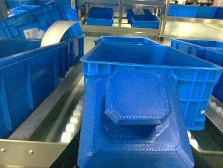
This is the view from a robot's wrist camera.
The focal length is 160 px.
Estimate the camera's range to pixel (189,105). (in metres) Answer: 0.375 m
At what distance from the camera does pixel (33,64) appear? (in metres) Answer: 0.439 m
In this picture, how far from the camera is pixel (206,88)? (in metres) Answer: 0.361 m
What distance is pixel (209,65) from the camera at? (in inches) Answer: 15.2 in
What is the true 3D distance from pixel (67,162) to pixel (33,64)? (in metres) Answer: 0.432 m
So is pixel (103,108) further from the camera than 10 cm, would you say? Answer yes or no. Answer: no
